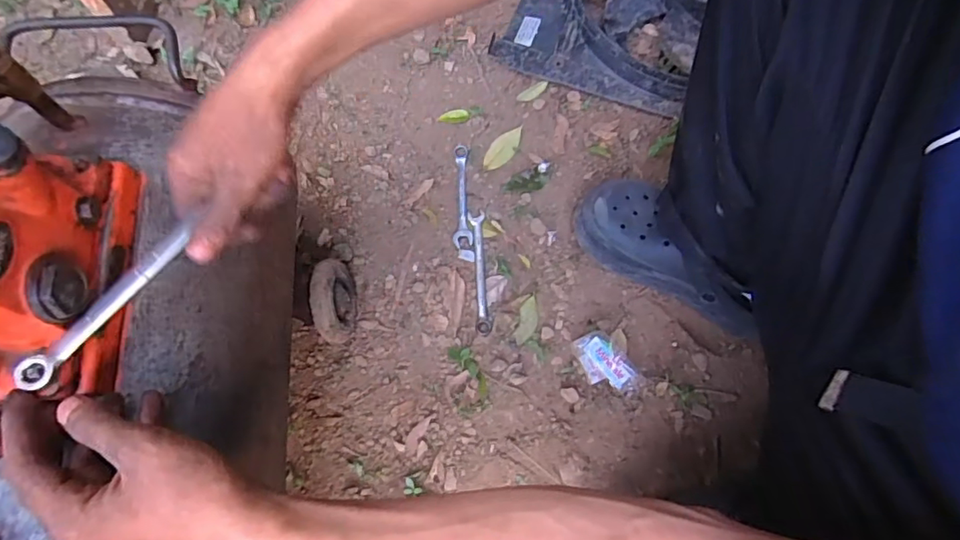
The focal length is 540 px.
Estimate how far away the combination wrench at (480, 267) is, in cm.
67.6
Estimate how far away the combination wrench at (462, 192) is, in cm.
70.9
